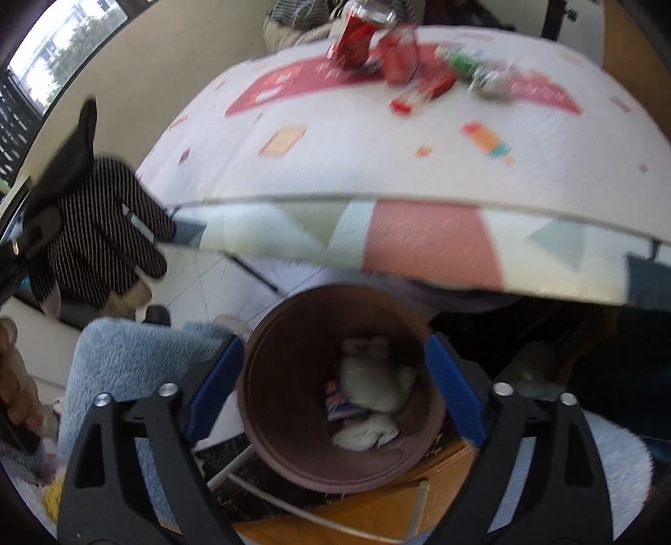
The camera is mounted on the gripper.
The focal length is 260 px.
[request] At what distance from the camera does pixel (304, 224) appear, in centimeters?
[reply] 17.9 cm
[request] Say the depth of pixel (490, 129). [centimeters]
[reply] 15.7 cm
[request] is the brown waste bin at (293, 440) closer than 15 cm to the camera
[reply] no
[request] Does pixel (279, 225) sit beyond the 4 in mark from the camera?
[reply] yes
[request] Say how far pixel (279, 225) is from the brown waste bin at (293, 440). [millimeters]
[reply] 313 mm
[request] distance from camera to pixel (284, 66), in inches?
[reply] 15.1 in
